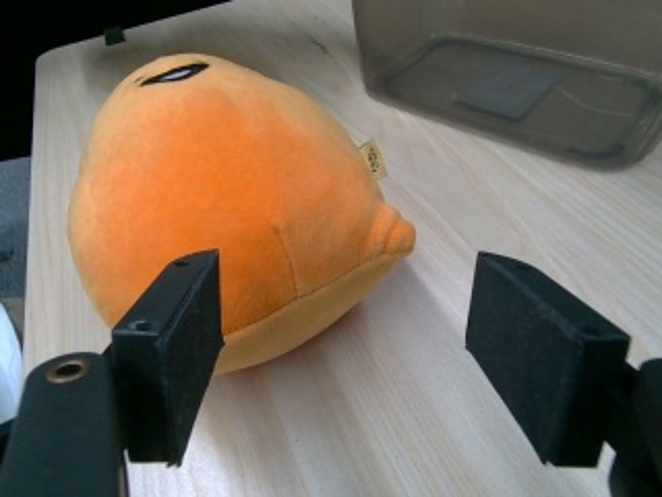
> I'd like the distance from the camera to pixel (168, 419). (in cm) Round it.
It's 7 cm away.
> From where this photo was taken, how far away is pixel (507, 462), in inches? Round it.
About 7 in from the camera.
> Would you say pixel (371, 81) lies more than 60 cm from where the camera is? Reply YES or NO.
NO
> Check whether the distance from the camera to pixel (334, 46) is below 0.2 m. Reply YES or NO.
NO
